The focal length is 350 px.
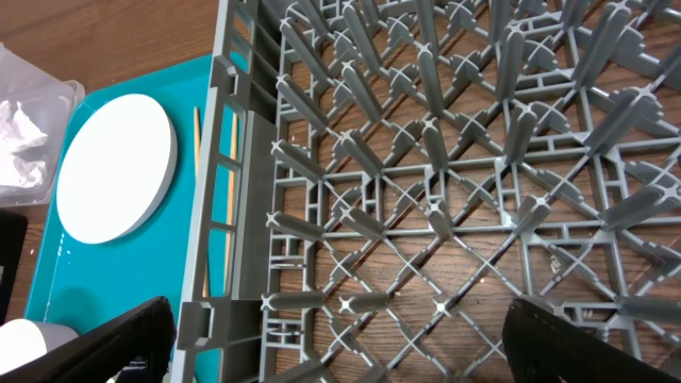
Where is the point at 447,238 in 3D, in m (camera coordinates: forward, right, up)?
(0.263, 0.084, -0.037)

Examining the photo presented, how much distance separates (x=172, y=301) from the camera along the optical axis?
349mm

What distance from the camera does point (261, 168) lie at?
307mm

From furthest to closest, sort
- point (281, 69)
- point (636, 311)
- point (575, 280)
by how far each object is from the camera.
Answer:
point (281, 69) → point (575, 280) → point (636, 311)

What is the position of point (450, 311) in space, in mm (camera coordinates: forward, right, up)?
(250, 82, -88)

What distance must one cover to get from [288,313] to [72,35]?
60.8 cm

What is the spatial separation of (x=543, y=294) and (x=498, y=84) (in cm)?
15.2

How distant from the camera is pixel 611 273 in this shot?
0.732 feet

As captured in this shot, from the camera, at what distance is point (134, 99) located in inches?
16.76

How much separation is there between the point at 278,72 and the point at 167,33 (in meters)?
0.229

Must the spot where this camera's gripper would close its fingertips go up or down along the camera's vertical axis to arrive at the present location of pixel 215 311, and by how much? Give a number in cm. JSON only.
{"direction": "down", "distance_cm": 5.1}

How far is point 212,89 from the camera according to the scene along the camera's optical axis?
0.269 meters

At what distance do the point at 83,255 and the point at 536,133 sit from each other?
49.9 cm

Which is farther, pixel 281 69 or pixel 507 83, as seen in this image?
pixel 281 69

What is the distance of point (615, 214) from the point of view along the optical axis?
0.667 feet

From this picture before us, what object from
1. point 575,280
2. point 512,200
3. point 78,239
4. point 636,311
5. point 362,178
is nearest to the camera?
point 636,311

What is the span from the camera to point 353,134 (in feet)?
0.739

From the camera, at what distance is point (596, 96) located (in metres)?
0.249

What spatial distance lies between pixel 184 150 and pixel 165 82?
112mm

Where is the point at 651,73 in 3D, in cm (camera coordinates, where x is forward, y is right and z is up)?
(24.4, 22.4, 8.3)

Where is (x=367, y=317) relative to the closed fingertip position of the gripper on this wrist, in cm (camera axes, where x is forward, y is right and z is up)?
(17.4, 2.4, -6.4)

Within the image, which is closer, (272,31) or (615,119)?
(615,119)

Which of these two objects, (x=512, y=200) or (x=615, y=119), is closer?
(x=615, y=119)

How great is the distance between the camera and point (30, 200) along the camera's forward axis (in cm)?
46.6

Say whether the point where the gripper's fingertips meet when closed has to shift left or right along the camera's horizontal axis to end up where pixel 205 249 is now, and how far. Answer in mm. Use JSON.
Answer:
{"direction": "left", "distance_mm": 91}

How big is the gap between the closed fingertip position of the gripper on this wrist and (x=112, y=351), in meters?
0.052

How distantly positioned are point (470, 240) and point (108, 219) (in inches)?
15.84
